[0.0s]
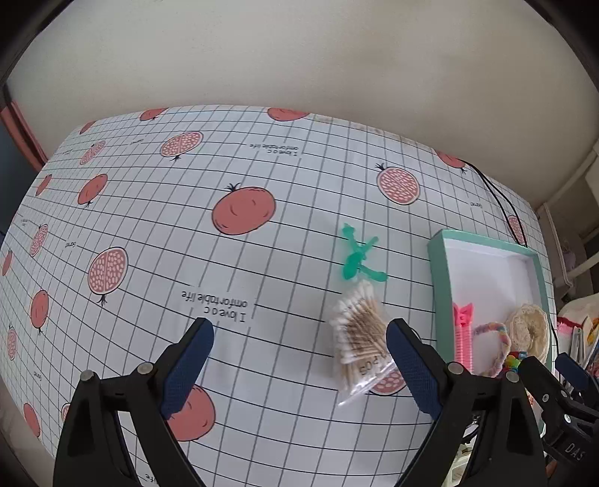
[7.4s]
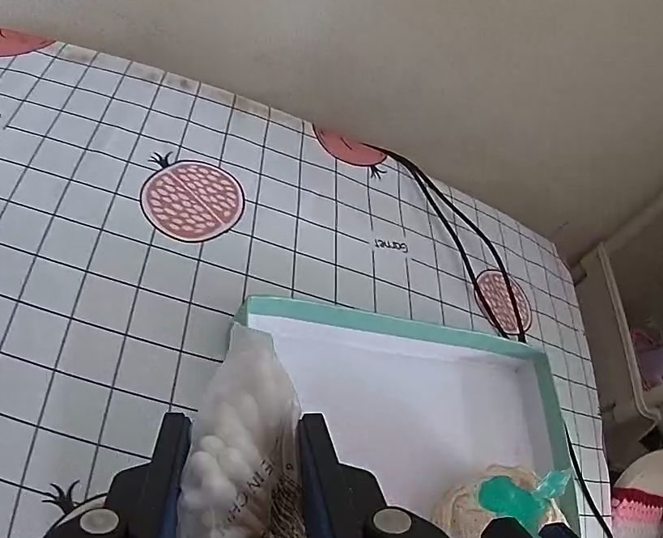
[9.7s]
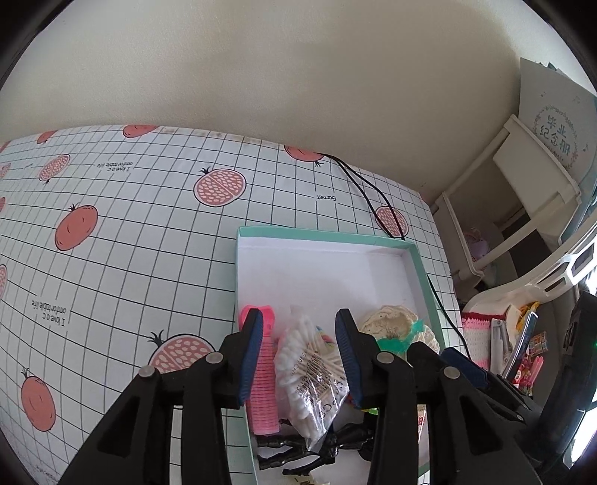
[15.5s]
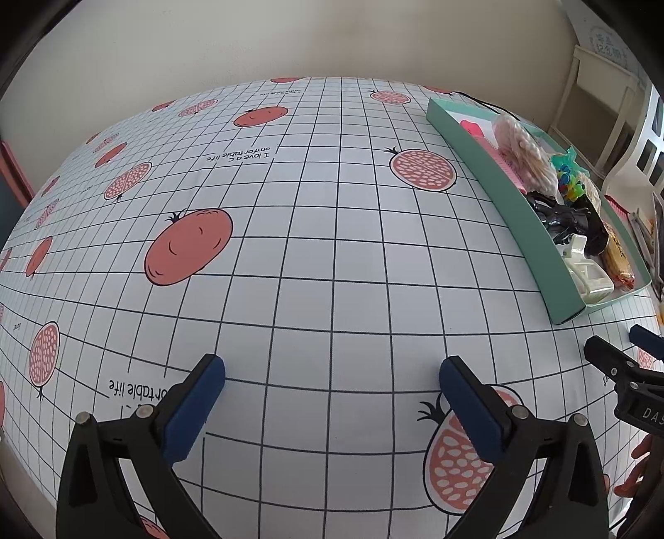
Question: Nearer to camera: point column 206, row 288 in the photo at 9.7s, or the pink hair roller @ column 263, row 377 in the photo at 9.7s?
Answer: pink hair roller @ column 263, row 377 in the photo at 9.7s

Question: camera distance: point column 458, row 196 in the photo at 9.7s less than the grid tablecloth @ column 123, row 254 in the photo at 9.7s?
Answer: No

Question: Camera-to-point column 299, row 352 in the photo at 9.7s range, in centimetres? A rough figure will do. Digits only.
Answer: 14

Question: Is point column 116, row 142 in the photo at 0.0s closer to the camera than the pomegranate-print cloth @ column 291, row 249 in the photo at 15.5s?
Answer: No

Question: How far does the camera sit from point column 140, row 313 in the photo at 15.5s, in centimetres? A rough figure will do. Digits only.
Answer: 13

